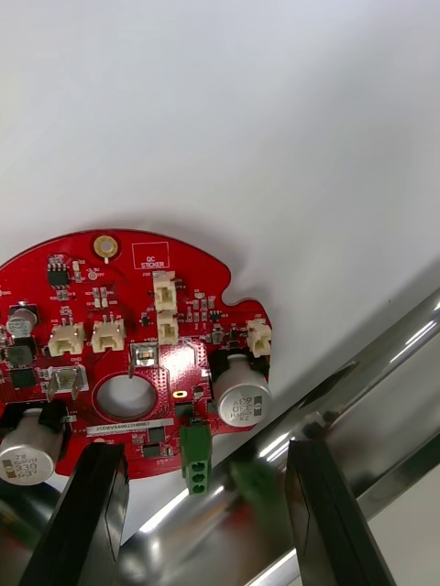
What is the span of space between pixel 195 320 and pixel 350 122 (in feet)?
0.25

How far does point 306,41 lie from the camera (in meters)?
0.10

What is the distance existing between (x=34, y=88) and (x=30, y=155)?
1.7cm

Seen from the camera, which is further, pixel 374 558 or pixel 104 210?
pixel 104 210

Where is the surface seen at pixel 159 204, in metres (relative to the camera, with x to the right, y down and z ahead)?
(-0.015, -0.024, 0.107)

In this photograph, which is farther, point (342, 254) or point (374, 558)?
point (342, 254)

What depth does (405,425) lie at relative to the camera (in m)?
0.11

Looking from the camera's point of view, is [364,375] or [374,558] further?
[364,375]

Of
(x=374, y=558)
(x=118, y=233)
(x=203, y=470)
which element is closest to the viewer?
(x=374, y=558)

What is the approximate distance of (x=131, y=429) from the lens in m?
0.12

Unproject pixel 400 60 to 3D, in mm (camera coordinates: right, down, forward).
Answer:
(56, -66, 105)

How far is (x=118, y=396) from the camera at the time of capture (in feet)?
0.37

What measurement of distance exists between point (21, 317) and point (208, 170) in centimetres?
6.6

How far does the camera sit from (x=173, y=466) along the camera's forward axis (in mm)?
126

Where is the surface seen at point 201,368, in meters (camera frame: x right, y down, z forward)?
(-0.003, 0.026, 0.111)

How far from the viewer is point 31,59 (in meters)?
0.09

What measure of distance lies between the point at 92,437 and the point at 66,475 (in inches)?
0.75

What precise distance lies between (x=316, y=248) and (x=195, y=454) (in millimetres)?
76

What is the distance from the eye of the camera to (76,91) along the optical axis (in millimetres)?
97

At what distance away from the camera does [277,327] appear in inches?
4.77

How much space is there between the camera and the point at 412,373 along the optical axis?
0.12m

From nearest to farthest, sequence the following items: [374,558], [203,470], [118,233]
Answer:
1. [374,558]
2. [118,233]
3. [203,470]
